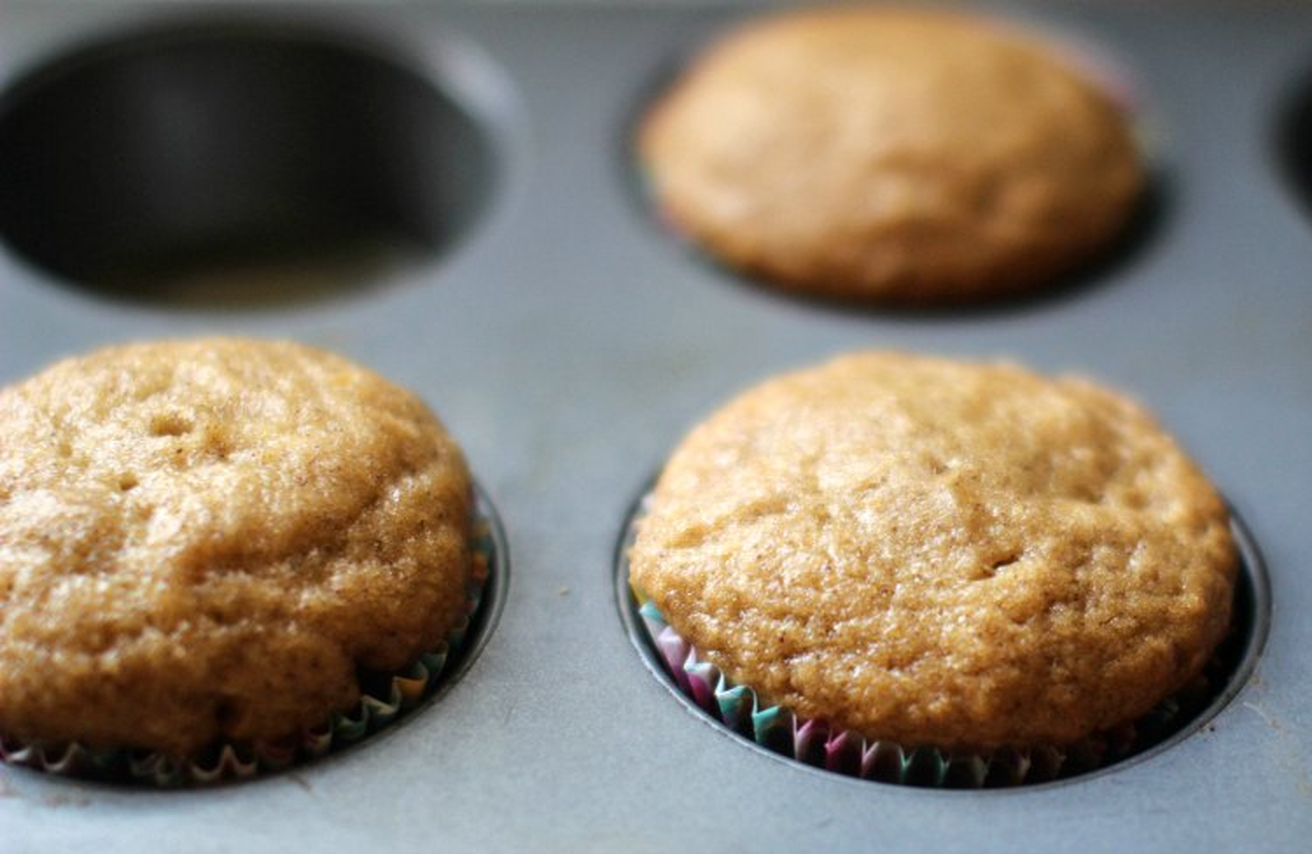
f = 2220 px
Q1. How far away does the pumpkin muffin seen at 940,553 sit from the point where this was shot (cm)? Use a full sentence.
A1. In this image, the depth of the pumpkin muffin seen at 940,553 is roughly 24.6 cm.

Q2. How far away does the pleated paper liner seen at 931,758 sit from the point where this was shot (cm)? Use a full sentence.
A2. In this image, the depth of the pleated paper liner seen at 931,758 is roughly 24.0 cm.

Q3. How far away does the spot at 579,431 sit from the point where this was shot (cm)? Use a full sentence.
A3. In this image, the depth of the spot at 579,431 is roughly 28.0 cm.

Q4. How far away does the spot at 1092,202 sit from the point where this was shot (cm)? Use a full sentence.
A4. In this image, the depth of the spot at 1092,202 is roughly 31.1 cm.

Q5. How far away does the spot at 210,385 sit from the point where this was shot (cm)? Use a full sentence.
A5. In this image, the depth of the spot at 210,385 is roughly 25.5 cm.

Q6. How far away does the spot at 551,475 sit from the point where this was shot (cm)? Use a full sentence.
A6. In this image, the depth of the spot at 551,475 is roughly 27.4 cm.

